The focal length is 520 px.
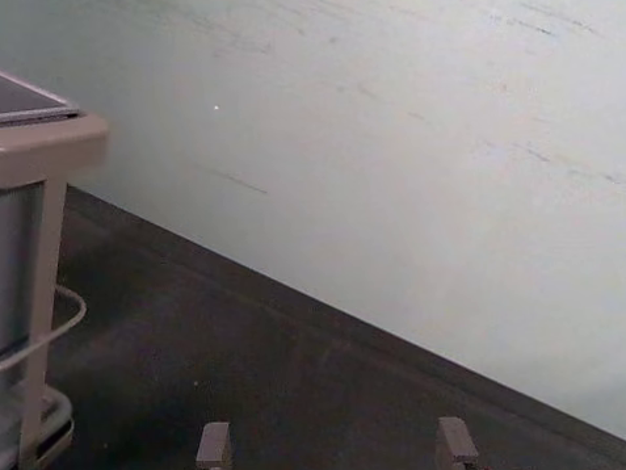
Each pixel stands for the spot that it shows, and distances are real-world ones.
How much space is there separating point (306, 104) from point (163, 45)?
0.219m

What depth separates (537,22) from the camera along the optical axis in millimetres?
583

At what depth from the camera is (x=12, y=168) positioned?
139mm

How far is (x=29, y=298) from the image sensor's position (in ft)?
0.620

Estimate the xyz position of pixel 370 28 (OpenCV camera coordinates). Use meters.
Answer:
(0.070, -0.250, 0.631)

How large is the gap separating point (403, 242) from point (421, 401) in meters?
0.364

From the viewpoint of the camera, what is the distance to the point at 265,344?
0.359 m

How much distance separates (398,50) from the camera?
631 millimetres

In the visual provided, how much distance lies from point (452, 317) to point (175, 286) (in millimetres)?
457

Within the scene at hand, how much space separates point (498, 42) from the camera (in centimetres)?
59.9

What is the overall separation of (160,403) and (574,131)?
54.8 centimetres

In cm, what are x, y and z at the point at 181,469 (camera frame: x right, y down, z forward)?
(-6.6, 11.8, 25.5)

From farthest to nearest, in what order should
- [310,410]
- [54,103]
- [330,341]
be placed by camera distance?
[330,341] > [310,410] > [54,103]

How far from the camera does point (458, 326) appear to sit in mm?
726

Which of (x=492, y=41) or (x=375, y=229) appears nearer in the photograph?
(x=492, y=41)

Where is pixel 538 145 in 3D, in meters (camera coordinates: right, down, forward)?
(0.268, -0.107, 0.622)

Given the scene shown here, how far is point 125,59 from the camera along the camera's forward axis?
0.734m

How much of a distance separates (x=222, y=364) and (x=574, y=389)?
0.577 metres

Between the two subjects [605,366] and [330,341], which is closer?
[330,341]

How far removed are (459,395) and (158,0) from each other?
2.039 ft

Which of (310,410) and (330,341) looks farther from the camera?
(330,341)

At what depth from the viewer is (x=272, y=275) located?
78.2 centimetres

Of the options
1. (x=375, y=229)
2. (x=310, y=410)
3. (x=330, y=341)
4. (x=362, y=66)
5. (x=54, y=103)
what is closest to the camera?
(x=54, y=103)
